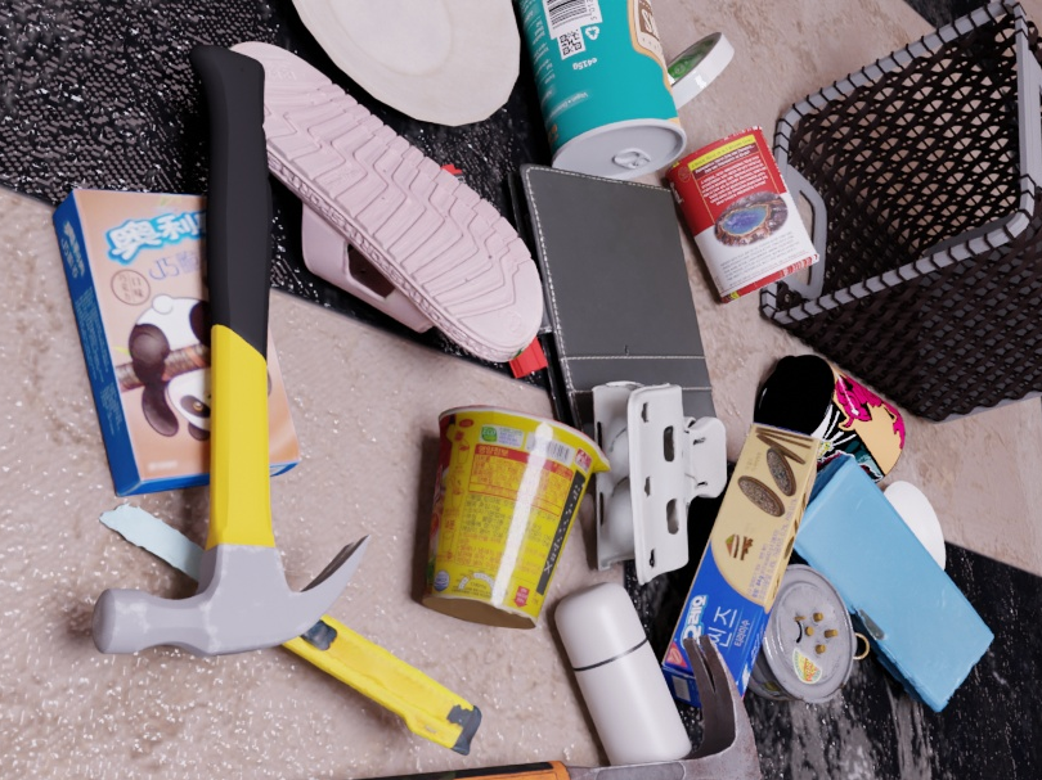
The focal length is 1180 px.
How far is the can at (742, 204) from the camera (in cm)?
95.4
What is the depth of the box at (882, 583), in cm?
97.4
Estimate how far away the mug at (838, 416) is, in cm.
98.7
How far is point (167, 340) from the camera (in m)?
0.590
